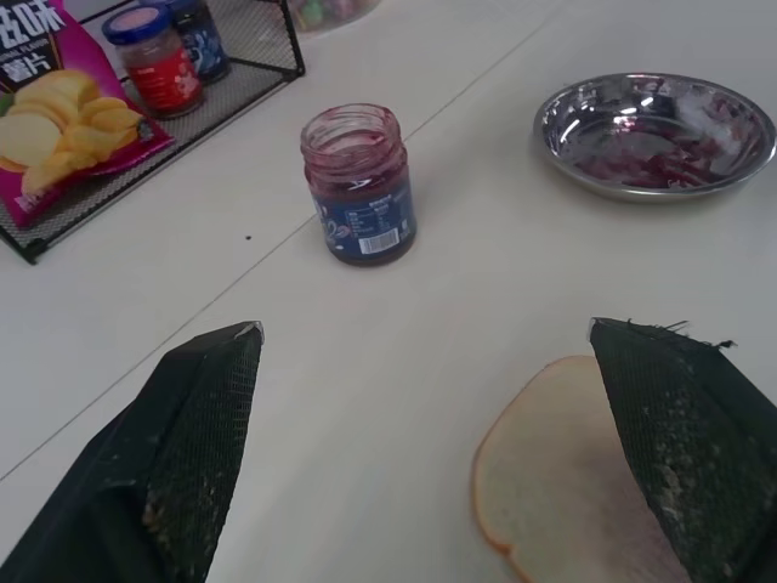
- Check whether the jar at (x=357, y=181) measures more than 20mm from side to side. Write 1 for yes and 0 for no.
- 1
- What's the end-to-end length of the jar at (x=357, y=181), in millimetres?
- 92mm.
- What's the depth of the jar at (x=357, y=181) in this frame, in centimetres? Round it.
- 25cm.
